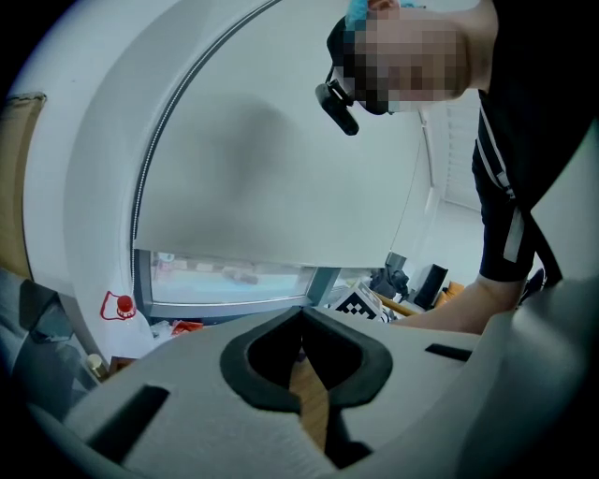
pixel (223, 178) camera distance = 0.318 m
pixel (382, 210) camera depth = 0.916 m
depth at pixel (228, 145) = 0.297 m
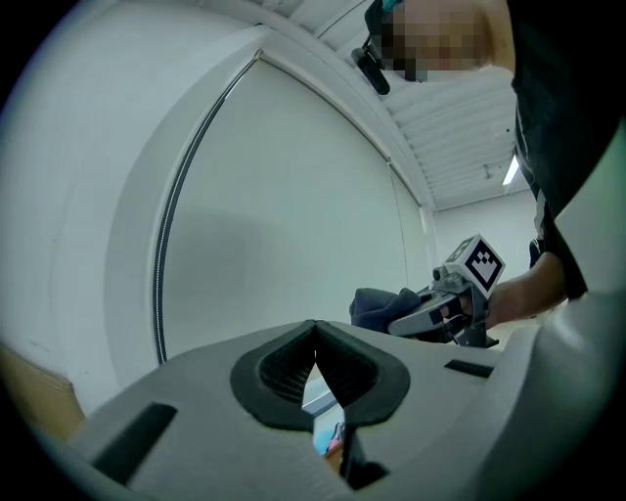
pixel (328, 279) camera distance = 0.628 m
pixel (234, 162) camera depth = 0.439 m
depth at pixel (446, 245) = 2.965 m
